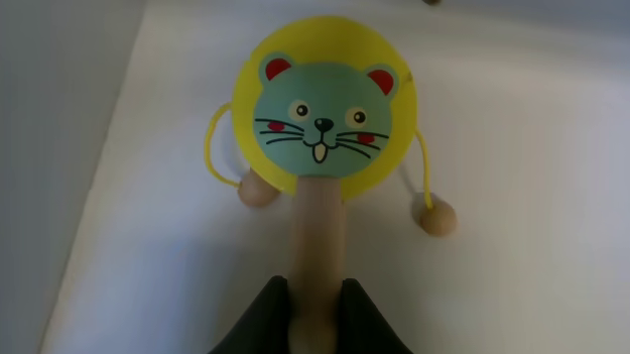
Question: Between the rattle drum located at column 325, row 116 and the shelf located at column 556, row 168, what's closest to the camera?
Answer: the rattle drum

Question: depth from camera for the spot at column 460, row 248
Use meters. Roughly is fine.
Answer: 0.12 m

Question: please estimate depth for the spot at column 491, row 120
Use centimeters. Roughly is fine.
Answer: 13 cm

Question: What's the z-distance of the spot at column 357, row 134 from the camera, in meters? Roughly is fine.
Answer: 0.08 m

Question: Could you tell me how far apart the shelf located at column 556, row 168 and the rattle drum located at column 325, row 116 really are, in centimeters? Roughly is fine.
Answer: 10 cm

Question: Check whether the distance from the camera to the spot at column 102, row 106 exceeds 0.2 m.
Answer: no

